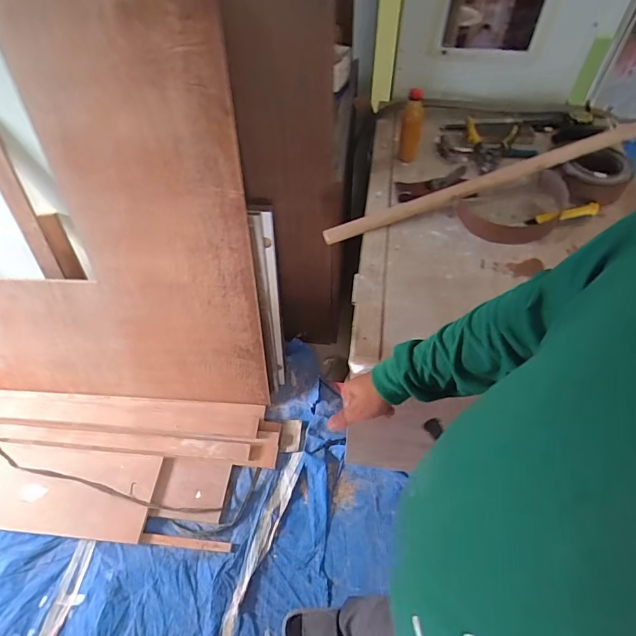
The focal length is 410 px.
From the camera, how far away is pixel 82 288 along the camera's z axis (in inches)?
47.81

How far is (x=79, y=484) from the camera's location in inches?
51.69

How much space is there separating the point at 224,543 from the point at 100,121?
117.3 centimetres

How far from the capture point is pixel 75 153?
101.5cm

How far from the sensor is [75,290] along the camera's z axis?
122.3 cm

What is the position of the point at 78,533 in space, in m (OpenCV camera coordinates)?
(-0.717, 0.644, 1.237)

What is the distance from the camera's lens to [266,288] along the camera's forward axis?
1230mm

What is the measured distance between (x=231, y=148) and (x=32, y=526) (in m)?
1.266

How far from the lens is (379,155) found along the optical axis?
110.6cm

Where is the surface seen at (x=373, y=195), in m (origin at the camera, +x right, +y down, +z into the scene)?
(0.137, -0.301, 1.012)

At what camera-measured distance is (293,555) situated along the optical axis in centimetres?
121.8

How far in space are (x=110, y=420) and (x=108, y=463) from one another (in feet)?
0.492

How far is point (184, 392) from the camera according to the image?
1.438 meters

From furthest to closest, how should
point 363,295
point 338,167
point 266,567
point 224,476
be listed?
point 224,476 > point 266,567 > point 338,167 > point 363,295

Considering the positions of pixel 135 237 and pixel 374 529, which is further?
pixel 374 529

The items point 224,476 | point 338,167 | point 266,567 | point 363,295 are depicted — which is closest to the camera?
point 363,295

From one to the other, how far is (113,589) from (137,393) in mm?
584

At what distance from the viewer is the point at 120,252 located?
112.1cm

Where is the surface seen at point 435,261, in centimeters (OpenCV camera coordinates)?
(25.0, -12.0, 87.8)

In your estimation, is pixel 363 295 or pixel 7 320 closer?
pixel 363 295

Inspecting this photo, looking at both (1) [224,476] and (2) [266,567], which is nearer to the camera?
(2) [266,567]

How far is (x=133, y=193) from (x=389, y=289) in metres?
0.667

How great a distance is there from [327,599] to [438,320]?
0.887m
